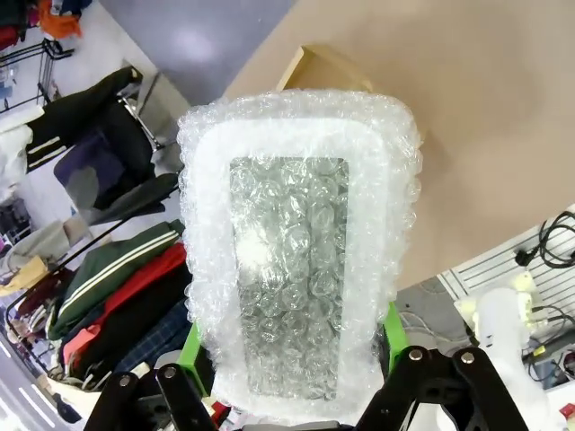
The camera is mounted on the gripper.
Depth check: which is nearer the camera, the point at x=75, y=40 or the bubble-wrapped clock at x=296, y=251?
The bubble-wrapped clock at x=296, y=251
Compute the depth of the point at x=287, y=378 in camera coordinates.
About 120 mm
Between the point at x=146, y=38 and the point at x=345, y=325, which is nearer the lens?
The point at x=345, y=325
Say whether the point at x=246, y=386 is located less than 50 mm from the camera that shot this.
No
